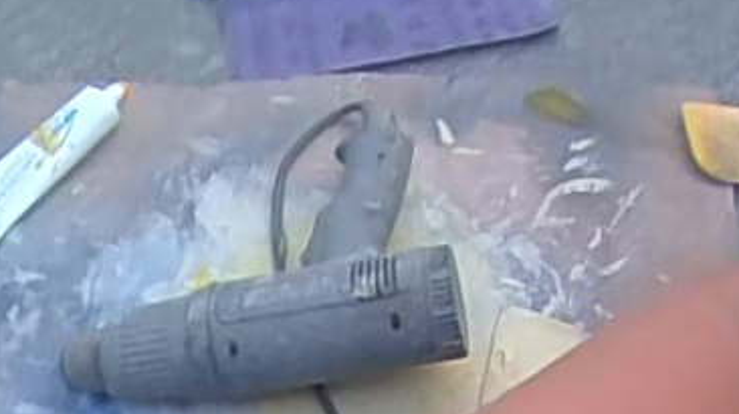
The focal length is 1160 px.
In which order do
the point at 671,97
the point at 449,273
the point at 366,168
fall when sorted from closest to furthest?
the point at 449,273 < the point at 366,168 < the point at 671,97

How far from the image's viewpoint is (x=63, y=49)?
3.036 feet

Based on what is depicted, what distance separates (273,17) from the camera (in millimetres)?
940

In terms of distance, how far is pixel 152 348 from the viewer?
67.7 cm

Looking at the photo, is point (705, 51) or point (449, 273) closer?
point (449, 273)

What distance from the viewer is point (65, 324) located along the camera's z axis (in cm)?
76.4

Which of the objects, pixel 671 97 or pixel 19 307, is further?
pixel 671 97

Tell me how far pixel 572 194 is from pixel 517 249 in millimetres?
65

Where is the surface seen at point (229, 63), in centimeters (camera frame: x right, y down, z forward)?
(-11.2, -11.5, 93.1)

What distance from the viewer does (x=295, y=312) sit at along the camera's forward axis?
666mm

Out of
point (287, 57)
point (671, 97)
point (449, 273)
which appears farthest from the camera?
point (287, 57)

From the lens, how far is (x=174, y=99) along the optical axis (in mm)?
837

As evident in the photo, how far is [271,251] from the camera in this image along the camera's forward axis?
787 mm

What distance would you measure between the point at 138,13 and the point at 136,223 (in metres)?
0.209

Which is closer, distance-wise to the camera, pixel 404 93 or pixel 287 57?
pixel 404 93

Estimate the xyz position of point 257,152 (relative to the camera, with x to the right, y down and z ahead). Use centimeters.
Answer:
(-7.9, -3.9, 82.7)

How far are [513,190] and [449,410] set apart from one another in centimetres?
17.9

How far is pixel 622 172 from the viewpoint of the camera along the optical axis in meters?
0.816

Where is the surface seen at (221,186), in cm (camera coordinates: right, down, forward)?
(-10.4, -1.4, 81.6)

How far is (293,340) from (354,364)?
0.132 ft

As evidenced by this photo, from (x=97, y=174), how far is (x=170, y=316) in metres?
0.167

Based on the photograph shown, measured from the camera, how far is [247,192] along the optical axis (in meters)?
0.814

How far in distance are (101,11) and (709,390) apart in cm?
75.8
